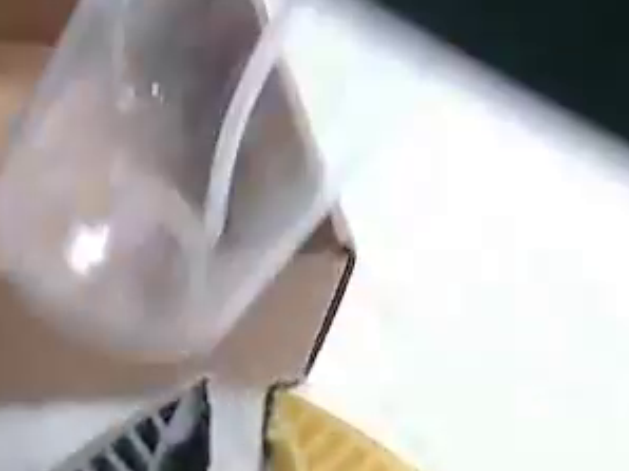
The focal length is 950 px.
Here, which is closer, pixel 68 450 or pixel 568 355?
pixel 68 450

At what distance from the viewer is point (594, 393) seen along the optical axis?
0.27 m

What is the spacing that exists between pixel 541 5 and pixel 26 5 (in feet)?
0.87

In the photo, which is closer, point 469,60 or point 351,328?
point 469,60

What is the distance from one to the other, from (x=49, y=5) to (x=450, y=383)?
0.585 ft

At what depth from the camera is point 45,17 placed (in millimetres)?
317

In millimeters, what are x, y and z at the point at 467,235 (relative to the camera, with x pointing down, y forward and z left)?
(0, 312, -50)

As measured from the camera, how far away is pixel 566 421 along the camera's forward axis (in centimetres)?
26.4

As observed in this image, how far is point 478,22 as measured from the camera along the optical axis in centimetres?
8.4

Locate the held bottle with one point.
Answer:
(163, 176)

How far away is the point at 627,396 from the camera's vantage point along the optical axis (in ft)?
0.91

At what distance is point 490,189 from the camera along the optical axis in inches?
13.09

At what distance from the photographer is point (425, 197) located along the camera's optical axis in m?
0.32

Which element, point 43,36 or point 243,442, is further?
point 43,36

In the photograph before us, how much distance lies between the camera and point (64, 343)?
0.22 meters

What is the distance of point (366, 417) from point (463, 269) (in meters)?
0.07

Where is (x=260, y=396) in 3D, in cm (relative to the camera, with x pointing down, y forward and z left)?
(4.1, 24.3, 1.4)

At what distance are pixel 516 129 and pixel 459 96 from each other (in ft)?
0.09
